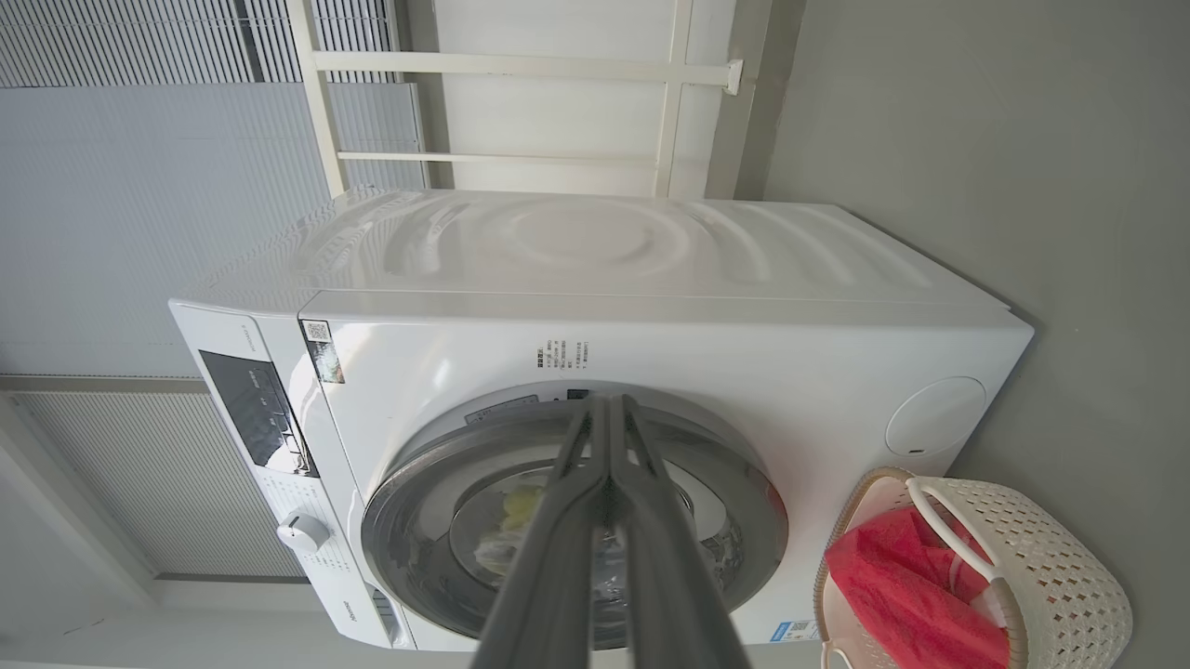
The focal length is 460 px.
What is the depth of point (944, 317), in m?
0.40
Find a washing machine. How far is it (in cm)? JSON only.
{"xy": [406, 337], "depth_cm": 37.2}
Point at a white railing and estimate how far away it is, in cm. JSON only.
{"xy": [671, 72], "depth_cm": 96.1}
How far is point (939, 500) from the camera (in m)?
0.37
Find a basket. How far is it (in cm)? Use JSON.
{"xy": [1055, 591], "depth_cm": 29.7}
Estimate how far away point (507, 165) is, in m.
1.08
